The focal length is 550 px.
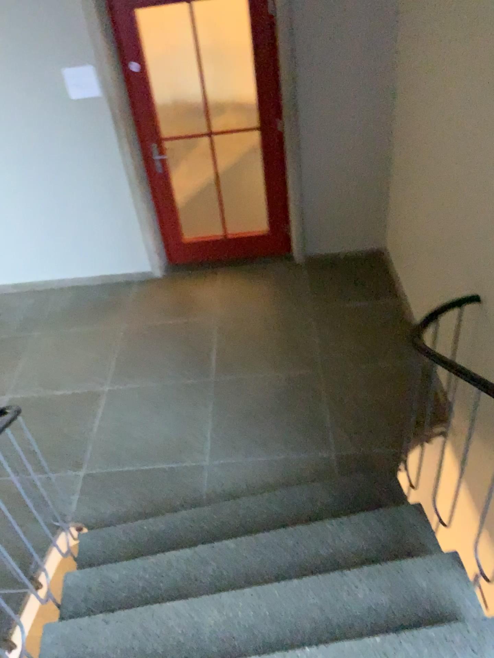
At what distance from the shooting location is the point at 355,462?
3.00 m

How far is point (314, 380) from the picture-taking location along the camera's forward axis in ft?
11.7

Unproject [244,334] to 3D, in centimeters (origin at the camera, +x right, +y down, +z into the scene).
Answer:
(-1, 9, 402)

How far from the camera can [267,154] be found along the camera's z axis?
4219 millimetres

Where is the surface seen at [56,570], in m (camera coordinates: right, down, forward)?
(-0.86, 1.13, 2.50)

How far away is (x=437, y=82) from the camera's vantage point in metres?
2.91

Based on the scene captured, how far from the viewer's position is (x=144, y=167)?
427 centimetres

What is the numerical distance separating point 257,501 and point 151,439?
2.78ft

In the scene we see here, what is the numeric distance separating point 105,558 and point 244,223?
2981 mm

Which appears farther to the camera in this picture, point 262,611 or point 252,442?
point 252,442

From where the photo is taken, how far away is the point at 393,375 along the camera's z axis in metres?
3.52

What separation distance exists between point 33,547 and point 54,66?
3.01 metres

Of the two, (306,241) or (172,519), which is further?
(306,241)

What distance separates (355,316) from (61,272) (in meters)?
2.51

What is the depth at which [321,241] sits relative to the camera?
451cm

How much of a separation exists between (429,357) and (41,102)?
3141 millimetres

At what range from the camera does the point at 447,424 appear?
294 centimetres

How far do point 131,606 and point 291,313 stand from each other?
7.84 ft

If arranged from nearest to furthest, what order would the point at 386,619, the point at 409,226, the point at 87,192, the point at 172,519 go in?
1. the point at 386,619
2. the point at 172,519
3. the point at 409,226
4. the point at 87,192

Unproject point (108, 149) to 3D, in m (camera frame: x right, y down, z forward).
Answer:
(-1.02, -1.28, 4.07)

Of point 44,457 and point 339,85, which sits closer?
point 44,457

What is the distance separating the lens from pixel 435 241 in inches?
127

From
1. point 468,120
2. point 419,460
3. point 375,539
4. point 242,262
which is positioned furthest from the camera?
point 242,262
